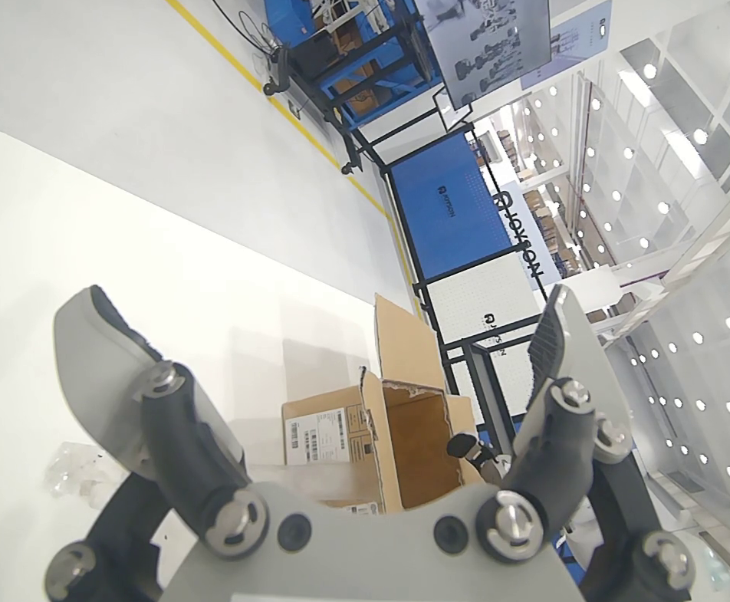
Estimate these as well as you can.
Input: Give me the depth of the white shipping label at (333, 435). Use a full sentence.
Output: Looking through the camera, the white shipping label at (333, 435) is about 0.48 meters away.
Input: Tell me the distance between pixel (389, 176) and pixel (16, 238). Use a full sentence.
Output: The real-world distance between pixel (389, 176) and pixel (16, 238) is approximately 4.16 meters.
Input: how far is the white shipping label at (333, 435) from the blue panel at (442, 208) in real life
Use a full sentence.
Output: The real-world distance between the blue panel at (442, 208) and the white shipping label at (333, 435) is approximately 3.63 meters.
Input: Next, the distance between pixel (383, 35) and pixel (356, 171). Use a full sentence.
Output: Measured point to point, pixel (383, 35) and pixel (356, 171) are 1.23 meters apart.
Input: Quick check: how far is pixel (422, 158) from pixel (37, 230)? Use a full sentence.
Output: Going straight from pixel (422, 158) to pixel (37, 230) covers 4.13 meters.
Input: At what distance from the camera does the blue panel at (442, 208) appear? Use a full sentence.
Output: The distance between the camera and the blue panel at (442, 208) comes out to 3.81 meters.
Input: In terms of depth, which comes first from the camera: pixel (356, 171) or pixel (422, 158)? Use a full sentence.
Output: In the depth comparison of pixel (356, 171) and pixel (422, 158), the closer one is pixel (356, 171).
Input: What's the camera's distance to pixel (389, 176)? Use a full sentence.
Output: Pixel (389, 176) lies at roughly 4.20 meters from the camera.
